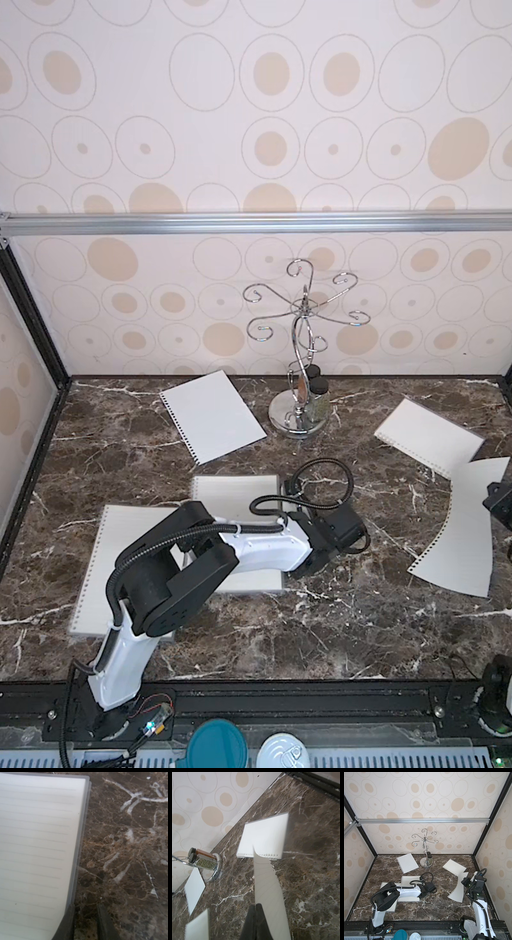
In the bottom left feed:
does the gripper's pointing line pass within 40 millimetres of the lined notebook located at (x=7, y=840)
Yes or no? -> no
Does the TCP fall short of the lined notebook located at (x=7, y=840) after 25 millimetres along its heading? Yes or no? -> yes
